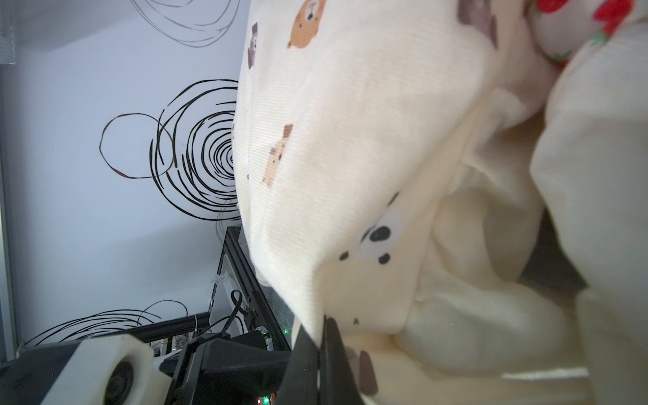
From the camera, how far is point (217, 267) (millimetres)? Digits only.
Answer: 640
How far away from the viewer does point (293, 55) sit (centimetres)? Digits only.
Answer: 12.8
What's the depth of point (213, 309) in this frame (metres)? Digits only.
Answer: 0.648
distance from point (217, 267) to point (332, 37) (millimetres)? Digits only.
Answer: 668
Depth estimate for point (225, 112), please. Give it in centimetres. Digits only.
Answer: 49.1
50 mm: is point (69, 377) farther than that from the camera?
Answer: Yes
